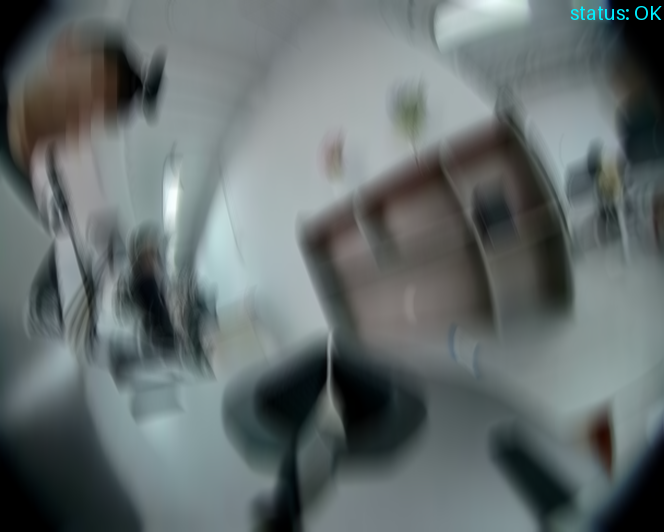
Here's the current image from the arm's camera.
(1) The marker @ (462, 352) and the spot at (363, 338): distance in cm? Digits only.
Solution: 40.5
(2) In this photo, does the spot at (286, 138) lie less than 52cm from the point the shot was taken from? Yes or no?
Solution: no
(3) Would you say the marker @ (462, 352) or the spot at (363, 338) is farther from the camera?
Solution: spot at (363, 338)
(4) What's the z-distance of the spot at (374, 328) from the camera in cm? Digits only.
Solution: 64.3
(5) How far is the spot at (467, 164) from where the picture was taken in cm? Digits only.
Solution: 32.4
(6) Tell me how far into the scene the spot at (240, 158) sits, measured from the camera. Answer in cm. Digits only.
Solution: 108.3
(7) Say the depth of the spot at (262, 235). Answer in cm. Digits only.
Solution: 102.5
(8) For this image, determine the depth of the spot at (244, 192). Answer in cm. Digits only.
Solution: 110.4
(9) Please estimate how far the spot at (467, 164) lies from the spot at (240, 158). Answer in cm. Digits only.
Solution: 145.2
